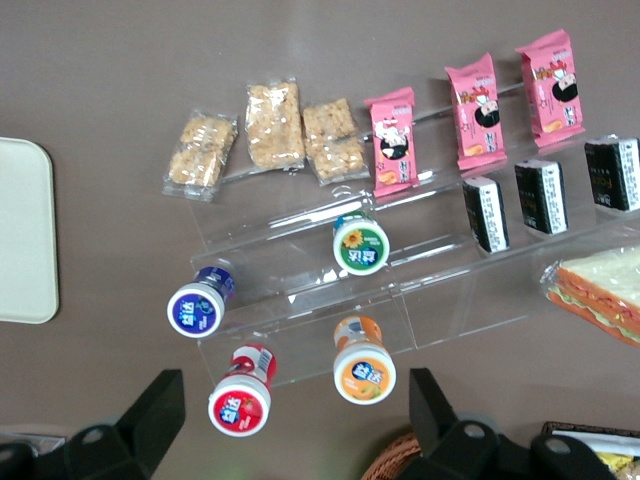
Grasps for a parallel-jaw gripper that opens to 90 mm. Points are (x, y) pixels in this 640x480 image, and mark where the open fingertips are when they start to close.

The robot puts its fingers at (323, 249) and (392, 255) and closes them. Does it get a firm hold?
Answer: Yes

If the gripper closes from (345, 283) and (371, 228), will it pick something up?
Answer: No

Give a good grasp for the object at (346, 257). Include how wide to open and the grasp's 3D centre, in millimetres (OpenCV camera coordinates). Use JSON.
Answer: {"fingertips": [[325, 255], [391, 228]], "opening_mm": 75, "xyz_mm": [36, 2, 410]}

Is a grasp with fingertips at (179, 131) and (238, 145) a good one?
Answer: Yes

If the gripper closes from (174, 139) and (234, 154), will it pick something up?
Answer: Yes

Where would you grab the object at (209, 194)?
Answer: [[169, 146], [236, 157]]

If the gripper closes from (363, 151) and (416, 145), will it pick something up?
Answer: Yes

